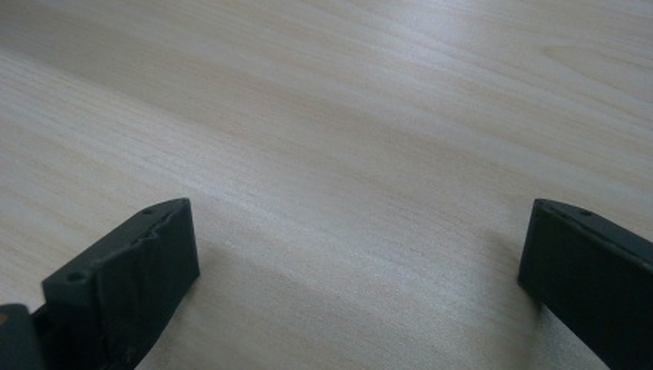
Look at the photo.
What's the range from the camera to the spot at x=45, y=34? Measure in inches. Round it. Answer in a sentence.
The estimated depth of the spot at x=45, y=34 from the camera is 6in.
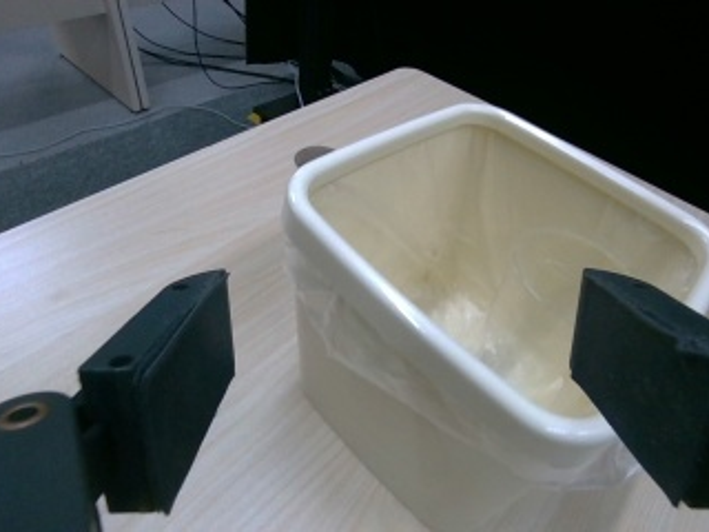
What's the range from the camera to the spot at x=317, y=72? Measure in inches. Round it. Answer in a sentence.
The estimated depth of the spot at x=317, y=72 from the camera is 62in.
